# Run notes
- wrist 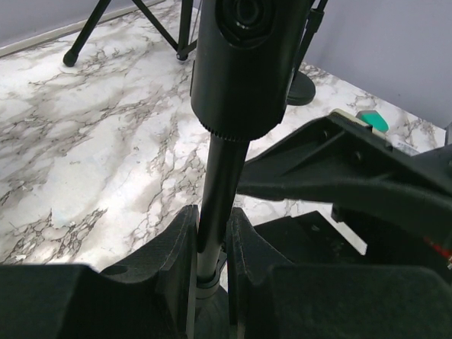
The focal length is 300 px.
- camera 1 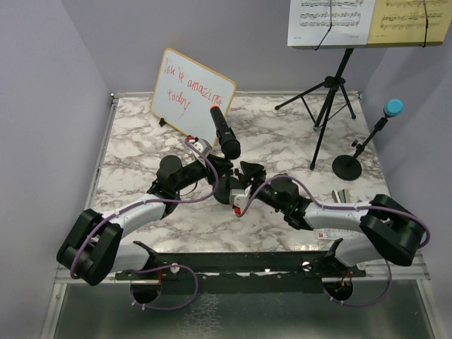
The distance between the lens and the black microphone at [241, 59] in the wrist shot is 6.4 cm.
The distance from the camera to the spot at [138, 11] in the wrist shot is 68.0 cm.
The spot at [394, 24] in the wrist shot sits 58.7 cm from the camera.
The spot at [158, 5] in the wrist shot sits 71.9 cm from the camera.
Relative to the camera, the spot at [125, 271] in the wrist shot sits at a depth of 6.9 cm.
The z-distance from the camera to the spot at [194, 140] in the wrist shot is 44.5 cm.
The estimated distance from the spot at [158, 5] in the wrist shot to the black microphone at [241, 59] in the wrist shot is 76.9 cm.
